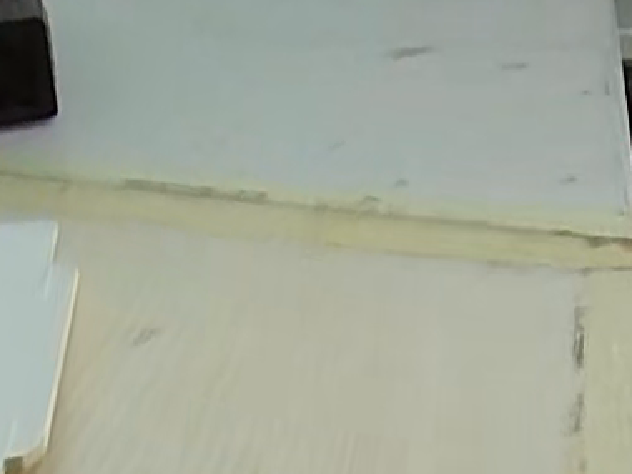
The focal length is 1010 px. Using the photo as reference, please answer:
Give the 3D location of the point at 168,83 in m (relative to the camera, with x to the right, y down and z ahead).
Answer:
(-0.095, -0.099, 0.650)

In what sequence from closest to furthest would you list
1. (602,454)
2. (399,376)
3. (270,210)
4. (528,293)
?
(602,454), (399,376), (528,293), (270,210)

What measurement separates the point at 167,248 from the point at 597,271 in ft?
0.514

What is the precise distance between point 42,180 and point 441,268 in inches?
6.86

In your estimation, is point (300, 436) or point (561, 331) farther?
point (561, 331)

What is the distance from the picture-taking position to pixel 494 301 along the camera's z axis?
0.357 m

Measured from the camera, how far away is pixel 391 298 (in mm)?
359

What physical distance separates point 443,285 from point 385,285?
0.021m

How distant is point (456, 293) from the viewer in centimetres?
36.3

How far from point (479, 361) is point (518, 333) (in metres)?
0.022

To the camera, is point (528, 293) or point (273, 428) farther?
point (528, 293)

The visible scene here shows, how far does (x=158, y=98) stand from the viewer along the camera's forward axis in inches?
25.78

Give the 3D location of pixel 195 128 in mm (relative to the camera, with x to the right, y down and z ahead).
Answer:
(-78, -70, 649)

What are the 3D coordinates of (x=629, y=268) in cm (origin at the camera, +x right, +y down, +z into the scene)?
(11.3, 1.1, 37.2)

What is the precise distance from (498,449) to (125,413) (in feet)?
0.365

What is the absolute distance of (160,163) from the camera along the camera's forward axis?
658mm

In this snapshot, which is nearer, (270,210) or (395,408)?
(395,408)

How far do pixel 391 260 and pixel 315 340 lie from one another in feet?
0.186

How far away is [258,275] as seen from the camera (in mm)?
366

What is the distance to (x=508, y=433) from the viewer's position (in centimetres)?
30.1

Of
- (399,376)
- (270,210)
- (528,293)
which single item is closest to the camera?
(399,376)

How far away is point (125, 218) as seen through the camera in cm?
39.1

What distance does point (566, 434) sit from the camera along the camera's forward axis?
0.300 m
